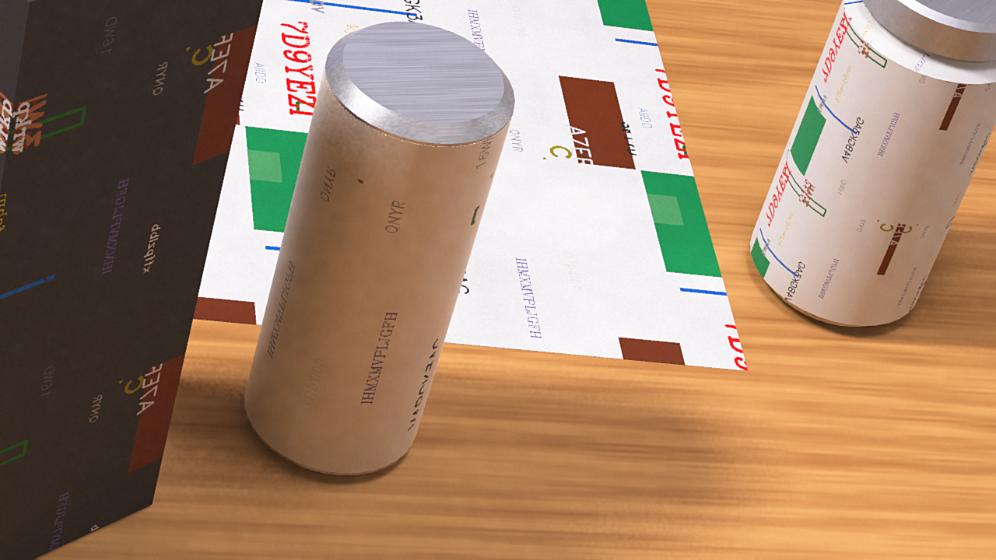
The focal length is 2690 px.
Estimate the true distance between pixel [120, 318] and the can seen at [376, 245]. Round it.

8 cm

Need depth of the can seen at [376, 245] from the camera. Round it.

74 cm

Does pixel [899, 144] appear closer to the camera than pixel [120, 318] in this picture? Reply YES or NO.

NO

